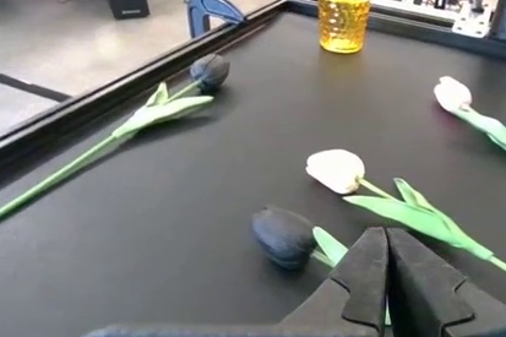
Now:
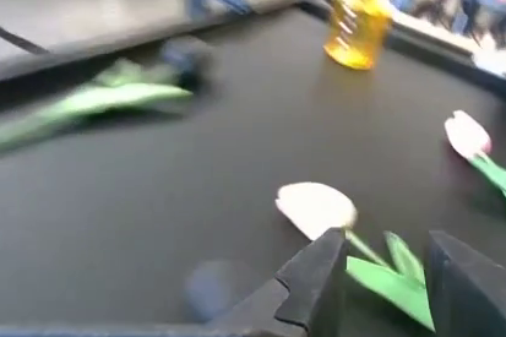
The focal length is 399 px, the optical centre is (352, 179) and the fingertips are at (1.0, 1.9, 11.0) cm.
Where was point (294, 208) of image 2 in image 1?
[319, 171]
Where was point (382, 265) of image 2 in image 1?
[391, 198]
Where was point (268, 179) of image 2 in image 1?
[293, 154]
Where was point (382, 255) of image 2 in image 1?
[392, 193]
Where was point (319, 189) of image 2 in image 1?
[337, 154]
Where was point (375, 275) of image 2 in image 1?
[385, 206]
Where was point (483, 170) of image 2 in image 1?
[468, 120]
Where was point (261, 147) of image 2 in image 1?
[282, 131]
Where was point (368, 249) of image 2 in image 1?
[378, 189]
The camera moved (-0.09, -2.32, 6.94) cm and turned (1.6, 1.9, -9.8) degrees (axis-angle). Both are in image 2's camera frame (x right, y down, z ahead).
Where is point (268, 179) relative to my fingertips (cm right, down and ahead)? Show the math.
Match in image 1: (293, 154)
Lens distortion: small
With the camera's turn undone = (293, 154) rotated by (-1.6, -1.9, 9.8) degrees = (284, 154)
Disparity in y = 154 − 179 = -25 px
Pixels from centre = 154 − 179 = -25 px
Depth = (focal length × move down − pixels from centre × move ahead) / disparity = (399 × (-2.32) − (-25) × 6.94) / (-25) = (-925.68 − (-173.5)) / (-25) = -752.18 / (-25) = 30.1 cm
Right of the camera = (x − centre x) × depth / focal length = (268 − 352) × 30.1 / 399 = -6.3 cm
Down from the camera = (y − centre y) × depth / focal length = (179 − 179) × 30.1 / 399 = 0.0 cm
Offset = (right, down, depth) − fingertips = (-6.3, 0.0, 30.1) − (1.0, 1.9, 11.0) = (-7.3, -1.9, 19.1) cm
If I closed now, would that point be between the fingertips? no
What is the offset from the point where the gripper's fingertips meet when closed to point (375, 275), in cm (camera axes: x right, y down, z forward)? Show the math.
Match in image 1: (385, 206)
Lens distortion: small
With the camera's turn undone = (385, 206) rotated by (-1.6, -1.9, 9.8) degrees = (366, 221)
Disparity in y = 221 − 275 = -54 px
Pixels from centre = 221 − 179 = 42 px
Depth = (focal length × move down − pixels from centre × move ahead) / disparity = (399 × (-2.32) − 42 × 6.94) / (-54) = (-925.68 − 291.48) / (-54) = -1217.16 / (-54) = 22.5 cm
Right of the camera = (x − centre x) × depth / focal length = (375 − 352) × 22.5 / 399 = 1.3 cm
Down from the camera = (y − centre y) × depth / focal length = (275 − 179) × 22.5 / 399 = 5.4 cm
Offset = (right, down, depth) − fingertips = (1.3, 5.4, 22.5) − (1.0, 1.9, 11.0) = (0.3, 3.5, 11.5) cm
If I closed now, would that point be between the fingertips? no
